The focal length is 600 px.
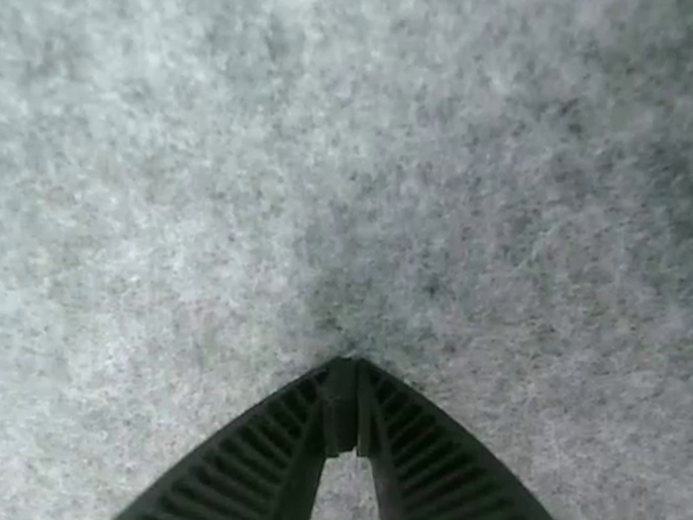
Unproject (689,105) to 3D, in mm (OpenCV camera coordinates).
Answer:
(59, -26, 100)

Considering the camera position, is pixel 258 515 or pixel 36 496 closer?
pixel 258 515

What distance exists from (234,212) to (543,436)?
0.075 meters

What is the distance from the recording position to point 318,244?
110 mm

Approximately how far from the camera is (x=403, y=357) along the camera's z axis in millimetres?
116

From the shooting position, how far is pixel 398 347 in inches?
4.53

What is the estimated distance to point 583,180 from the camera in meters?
0.105

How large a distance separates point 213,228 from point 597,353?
0.077m

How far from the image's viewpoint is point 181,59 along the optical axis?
0.334ft

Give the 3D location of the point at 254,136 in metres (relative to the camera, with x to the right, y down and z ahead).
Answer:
(-0.016, -0.021, 0.105)

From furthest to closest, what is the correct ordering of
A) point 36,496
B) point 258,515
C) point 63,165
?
1. point 36,496
2. point 63,165
3. point 258,515

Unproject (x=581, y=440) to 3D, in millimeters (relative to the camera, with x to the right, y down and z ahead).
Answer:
(48, 37, 119)

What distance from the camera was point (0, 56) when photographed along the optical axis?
0.338ft

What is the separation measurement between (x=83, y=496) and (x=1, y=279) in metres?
0.048

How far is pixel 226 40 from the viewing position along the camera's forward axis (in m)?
0.101

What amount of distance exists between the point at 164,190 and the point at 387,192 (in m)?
0.039

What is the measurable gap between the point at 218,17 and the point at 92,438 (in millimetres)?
84

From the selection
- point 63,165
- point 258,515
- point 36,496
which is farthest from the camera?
point 36,496

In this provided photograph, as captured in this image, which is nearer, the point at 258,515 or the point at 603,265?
the point at 258,515

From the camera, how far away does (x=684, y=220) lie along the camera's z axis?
106 mm

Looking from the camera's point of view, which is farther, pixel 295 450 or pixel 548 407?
pixel 548 407

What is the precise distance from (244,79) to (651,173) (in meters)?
0.072

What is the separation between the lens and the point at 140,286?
4.47 inches
